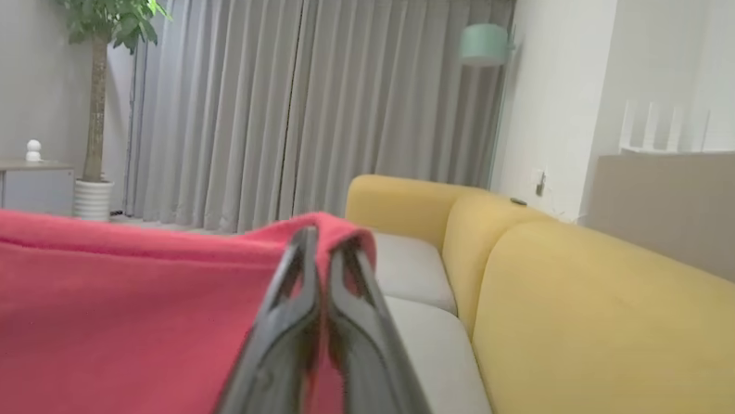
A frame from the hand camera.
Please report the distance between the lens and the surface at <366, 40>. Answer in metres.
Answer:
3.54m
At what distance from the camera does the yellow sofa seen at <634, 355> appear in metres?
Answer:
0.54m
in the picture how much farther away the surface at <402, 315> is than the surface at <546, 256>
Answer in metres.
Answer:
0.31m
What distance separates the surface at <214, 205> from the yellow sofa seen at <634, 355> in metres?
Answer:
3.59m
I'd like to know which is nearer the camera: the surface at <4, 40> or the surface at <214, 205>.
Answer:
the surface at <4, 40>
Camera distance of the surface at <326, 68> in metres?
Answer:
3.58m
